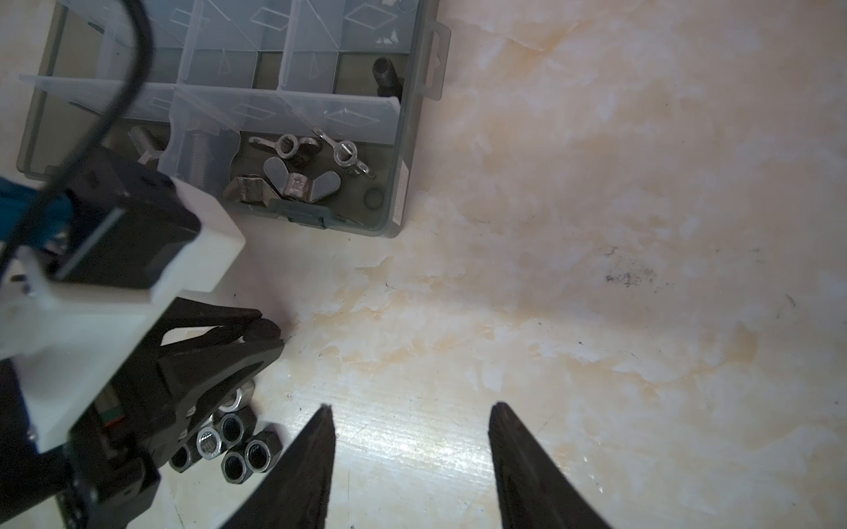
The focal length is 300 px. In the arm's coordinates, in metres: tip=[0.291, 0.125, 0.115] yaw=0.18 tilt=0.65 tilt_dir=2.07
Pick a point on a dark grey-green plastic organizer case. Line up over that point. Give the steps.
Dark grey-green plastic organizer case: pixel (225, 42)
Going straight down, the gripper lands at: (444, 357)
Offset right in the image ≈ -0.149 m
Offset up in the image ≈ 0.205 m
Image right, in the arm's axes = (cos(yaw), sin(yaw)) = (cos(0.18), sin(0.18)) = (0.984, 0.179)
Image up, in the arm's axes = (-sin(yaw), cos(yaw)) = (-0.179, 0.984)
Move = offset right · image right + offset up · image up = -0.149 · (0.984, 0.179) + 0.205 · (-0.179, 0.984) = (-0.183, 0.175) m
New position = tip + move = (0.291, 0.125) + (-0.183, 0.175) = (0.108, 0.300) m
Distance to move = √((-0.183)² + 0.175²) = 0.253 m
Lined up before the move (within 0.02 m)? 0.253 ≥ 0.02, so no
